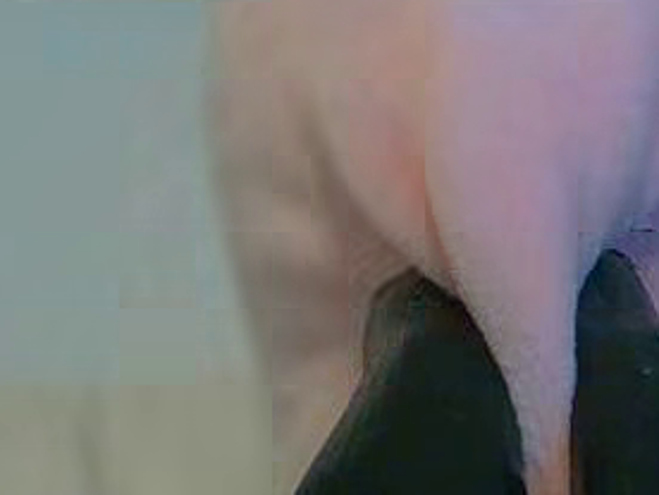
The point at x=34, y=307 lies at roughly 52.3 cm from the camera.
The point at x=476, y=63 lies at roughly 8.3 cm from the camera.
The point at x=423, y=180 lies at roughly 7.8 cm from the camera.
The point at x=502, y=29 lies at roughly 8.6 cm from the camera.
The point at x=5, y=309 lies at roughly 52.1 cm from the camera.
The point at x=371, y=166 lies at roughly 8.6 cm from the camera.
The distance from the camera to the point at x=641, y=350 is 7.1 cm.
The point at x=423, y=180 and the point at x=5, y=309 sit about 47.6 cm from each other.
